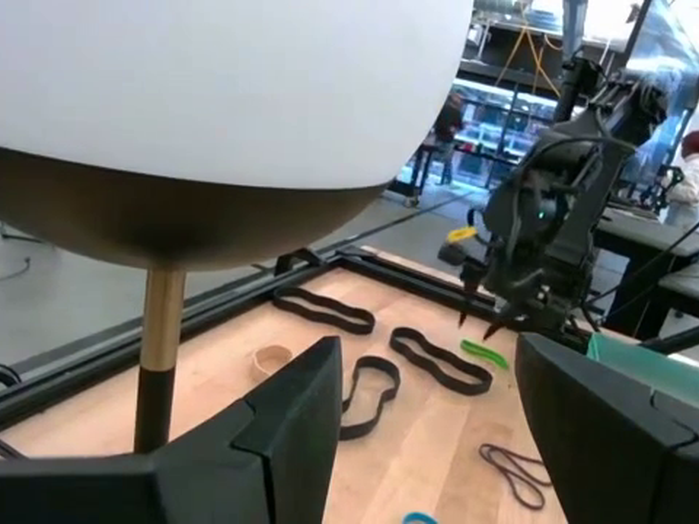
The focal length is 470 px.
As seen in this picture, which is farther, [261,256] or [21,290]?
[21,290]

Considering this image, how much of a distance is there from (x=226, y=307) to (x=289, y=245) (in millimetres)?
440

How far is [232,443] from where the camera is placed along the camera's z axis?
0.061 meters

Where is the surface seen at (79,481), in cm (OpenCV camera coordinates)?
(-2.0, 1.6, 3.6)

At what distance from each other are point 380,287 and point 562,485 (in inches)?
27.86

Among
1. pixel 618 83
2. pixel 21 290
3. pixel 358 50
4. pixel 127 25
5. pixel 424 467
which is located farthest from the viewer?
pixel 21 290

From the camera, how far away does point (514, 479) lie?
0.406 meters

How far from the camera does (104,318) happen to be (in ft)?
7.052

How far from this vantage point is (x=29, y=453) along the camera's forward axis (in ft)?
1.094

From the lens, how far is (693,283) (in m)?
1.077

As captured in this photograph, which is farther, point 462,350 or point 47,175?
point 462,350

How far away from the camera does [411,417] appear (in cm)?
46.6

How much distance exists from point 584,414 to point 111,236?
0.396ft

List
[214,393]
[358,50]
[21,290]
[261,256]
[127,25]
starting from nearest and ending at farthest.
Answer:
[127,25]
[358,50]
[261,256]
[214,393]
[21,290]

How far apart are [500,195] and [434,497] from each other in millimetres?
312

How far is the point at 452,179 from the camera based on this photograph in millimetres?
5045

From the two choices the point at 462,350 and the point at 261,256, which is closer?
the point at 261,256

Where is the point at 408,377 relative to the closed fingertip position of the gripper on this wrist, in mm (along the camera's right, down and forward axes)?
(50, 112, 427)

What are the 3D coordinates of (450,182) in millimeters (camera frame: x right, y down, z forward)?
(1103, -857, 5053)

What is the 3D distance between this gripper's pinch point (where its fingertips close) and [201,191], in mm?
66

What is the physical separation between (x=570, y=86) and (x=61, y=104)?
54.17 inches

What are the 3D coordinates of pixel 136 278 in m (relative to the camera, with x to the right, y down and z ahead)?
(-1.130, 0.090, 2.589)

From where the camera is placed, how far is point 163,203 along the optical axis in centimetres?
11.8

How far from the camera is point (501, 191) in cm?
50.8

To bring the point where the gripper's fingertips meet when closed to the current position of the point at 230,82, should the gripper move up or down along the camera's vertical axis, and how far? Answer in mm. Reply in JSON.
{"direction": "up", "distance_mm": 61}

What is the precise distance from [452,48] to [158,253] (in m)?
0.112

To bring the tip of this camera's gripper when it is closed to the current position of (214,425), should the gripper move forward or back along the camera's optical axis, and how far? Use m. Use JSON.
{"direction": "back", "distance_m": 0.042}
